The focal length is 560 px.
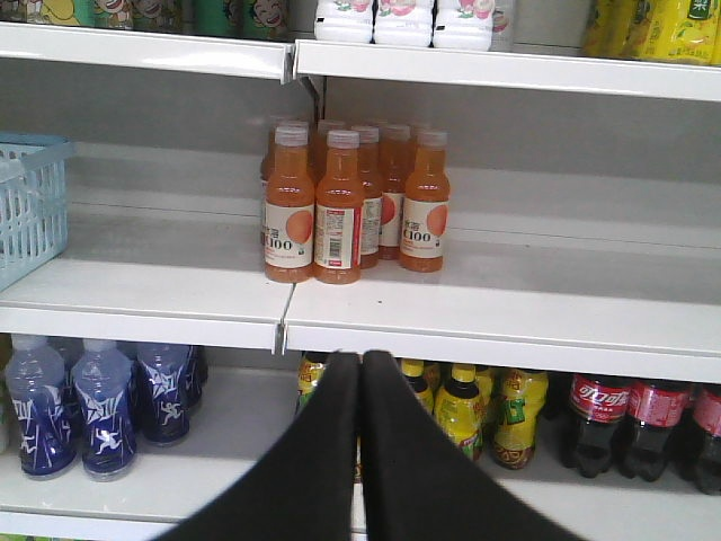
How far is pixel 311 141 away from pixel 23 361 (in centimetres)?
46.7

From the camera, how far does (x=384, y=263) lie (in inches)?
32.02

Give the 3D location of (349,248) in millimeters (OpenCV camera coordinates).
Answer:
(-11, -5, 716)

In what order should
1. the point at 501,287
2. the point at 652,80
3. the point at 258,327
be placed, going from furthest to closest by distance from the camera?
the point at 501,287, the point at 258,327, the point at 652,80

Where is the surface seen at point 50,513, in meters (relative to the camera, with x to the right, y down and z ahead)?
(-0.396, 0.336, 0.724)

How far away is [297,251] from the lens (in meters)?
0.714

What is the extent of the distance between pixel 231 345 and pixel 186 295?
0.093 meters

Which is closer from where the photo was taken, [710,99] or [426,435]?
[426,435]

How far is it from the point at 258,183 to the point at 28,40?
1.421 ft

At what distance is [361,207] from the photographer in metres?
0.708

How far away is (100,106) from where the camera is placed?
88.5 cm

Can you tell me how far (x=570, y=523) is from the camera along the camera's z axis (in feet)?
2.494

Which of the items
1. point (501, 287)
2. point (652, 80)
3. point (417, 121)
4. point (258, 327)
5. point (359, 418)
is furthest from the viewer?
point (417, 121)

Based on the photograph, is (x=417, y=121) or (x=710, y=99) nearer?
(x=710, y=99)

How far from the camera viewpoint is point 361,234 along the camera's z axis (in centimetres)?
72.8

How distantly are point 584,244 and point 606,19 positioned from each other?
0.353 metres

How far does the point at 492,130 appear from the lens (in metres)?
0.885

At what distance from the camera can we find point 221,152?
0.906m

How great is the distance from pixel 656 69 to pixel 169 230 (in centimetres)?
69.2

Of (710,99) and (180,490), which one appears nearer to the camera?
(710,99)

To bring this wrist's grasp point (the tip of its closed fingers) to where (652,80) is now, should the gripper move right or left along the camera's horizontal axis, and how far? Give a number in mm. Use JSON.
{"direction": "right", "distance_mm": 271}

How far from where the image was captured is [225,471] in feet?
2.663

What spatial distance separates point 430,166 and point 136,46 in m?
0.391

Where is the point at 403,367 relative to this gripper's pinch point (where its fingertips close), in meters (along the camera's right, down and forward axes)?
(0.061, 0.123, 0.618)

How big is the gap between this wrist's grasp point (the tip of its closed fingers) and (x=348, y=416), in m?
0.032

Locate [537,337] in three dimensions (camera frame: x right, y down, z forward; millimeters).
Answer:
(203, 96, 630)

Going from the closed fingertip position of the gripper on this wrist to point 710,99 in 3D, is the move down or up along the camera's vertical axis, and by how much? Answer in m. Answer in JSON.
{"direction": "up", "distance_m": 0.172}
